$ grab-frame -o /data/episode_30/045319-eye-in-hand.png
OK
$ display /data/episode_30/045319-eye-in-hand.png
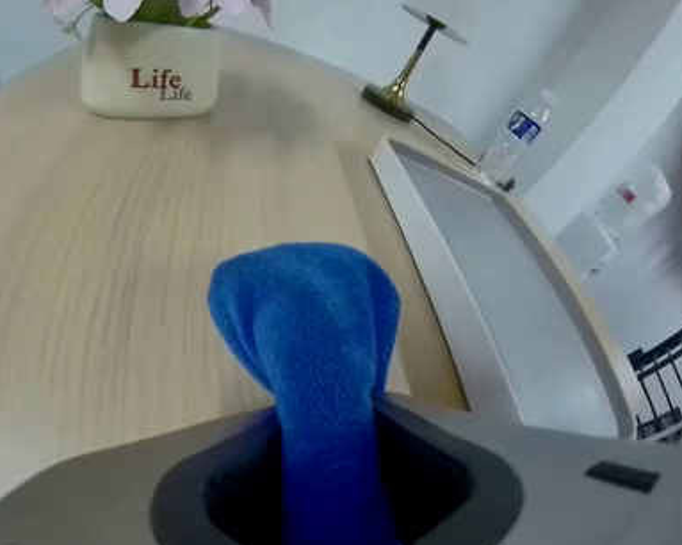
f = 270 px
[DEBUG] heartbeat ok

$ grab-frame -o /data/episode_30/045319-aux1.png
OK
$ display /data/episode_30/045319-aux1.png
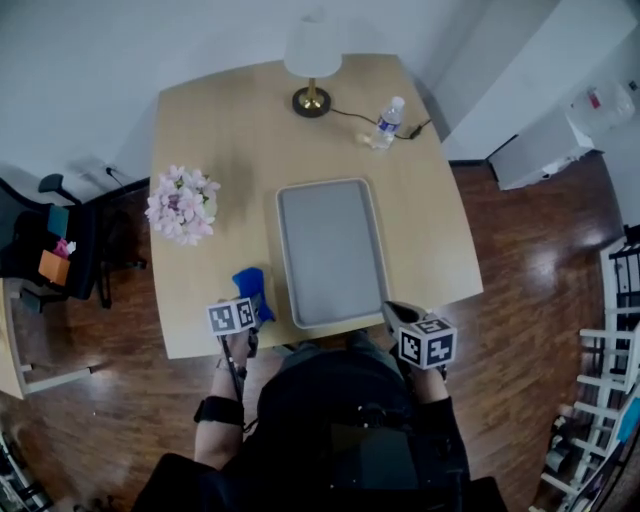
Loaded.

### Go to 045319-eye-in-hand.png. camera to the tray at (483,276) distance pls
226 millimetres

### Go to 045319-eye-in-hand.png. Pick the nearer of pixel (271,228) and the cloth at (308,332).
the cloth at (308,332)

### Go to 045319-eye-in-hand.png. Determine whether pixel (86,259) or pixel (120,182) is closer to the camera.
pixel (86,259)

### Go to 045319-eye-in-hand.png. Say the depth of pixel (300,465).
72 millimetres

